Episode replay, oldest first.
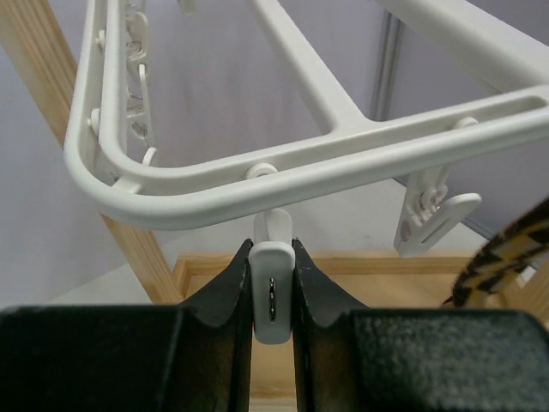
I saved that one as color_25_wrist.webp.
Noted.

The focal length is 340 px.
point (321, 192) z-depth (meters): 0.099
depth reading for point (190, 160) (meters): 0.600
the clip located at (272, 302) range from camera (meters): 0.115
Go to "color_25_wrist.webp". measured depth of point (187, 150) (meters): 0.586
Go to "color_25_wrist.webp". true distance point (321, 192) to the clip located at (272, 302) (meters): 0.043
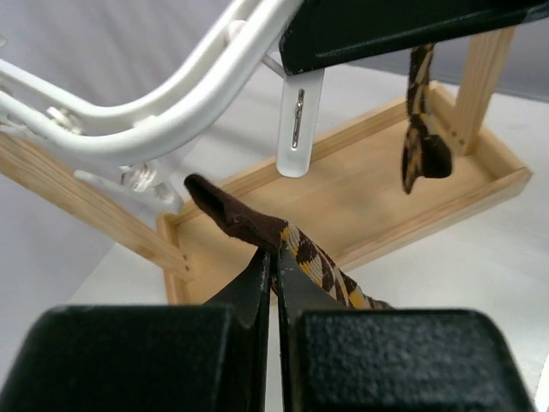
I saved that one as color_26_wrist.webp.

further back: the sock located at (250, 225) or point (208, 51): sock located at (250, 225)
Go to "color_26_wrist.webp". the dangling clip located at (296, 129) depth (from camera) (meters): 0.142
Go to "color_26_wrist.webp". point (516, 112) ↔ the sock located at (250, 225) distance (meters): 0.628
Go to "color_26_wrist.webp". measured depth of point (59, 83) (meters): 0.497
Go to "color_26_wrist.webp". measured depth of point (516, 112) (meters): 0.573
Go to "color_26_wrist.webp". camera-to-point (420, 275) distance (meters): 0.489
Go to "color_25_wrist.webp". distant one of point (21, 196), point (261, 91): point (261, 91)
